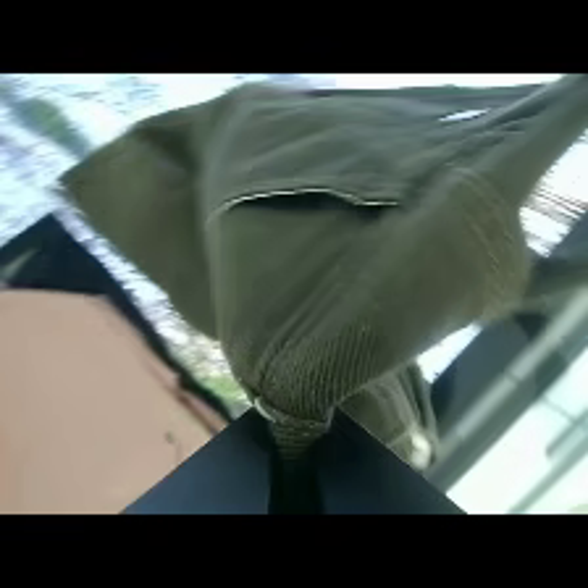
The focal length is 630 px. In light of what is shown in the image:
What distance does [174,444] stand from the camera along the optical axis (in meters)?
0.576

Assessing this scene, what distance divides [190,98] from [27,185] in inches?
7.36

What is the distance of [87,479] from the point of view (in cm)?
61.4

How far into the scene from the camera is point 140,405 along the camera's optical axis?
58.7 cm

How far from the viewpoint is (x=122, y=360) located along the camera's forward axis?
59.2 cm

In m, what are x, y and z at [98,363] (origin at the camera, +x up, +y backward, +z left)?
(-0.056, -0.597, 0.166)

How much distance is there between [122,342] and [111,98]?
218mm

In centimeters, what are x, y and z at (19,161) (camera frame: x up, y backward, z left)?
(12.9, -57.0, 23.0)

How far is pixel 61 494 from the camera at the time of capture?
2.067 feet

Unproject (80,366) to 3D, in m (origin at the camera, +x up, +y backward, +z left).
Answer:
(-0.059, -0.603, 0.186)

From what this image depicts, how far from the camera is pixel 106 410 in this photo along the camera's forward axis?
59.6 cm

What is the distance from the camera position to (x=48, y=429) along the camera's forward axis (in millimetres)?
622

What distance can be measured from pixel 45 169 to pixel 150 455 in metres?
0.277

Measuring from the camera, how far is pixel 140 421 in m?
0.585

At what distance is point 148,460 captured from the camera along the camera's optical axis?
0.585m

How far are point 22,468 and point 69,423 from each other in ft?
0.273
